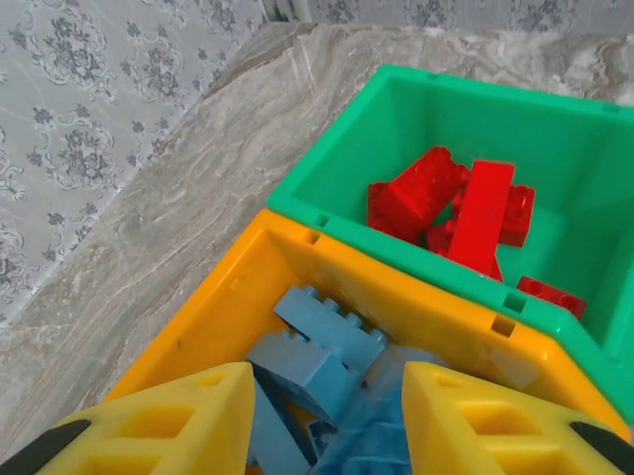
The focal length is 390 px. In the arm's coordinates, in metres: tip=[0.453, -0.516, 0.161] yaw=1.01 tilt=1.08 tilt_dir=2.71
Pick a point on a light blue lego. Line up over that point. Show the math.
Light blue lego: pixel (273, 449)
Going straight down, the gripper lands at: (379, 439)
Offset right in the image ≈ -0.050 m
Offset up in the image ≈ -0.002 m
Image right, in the arm's axes = (cos(yaw), sin(yaw)) = (cos(1.01), sin(1.01)) = (0.532, 0.847)
Image up, in the arm's axes = (-sin(yaw), cos(yaw)) = (-0.847, 0.532)
Move = offset right × image right + offset up × image up = -0.050 × (0.532, 0.847) + (-0.002) × (-0.847, 0.532) = (-0.025, -0.043) m
Goal = tip + move = (0.453, -0.516) + (-0.025, -0.043) = (0.428, -0.559) m
Distance to move = √((-0.025)² + (-0.043)²) = 0.050 m
Lined up already (within 0.02 m)? 0.050 ≥ 0.02, so no
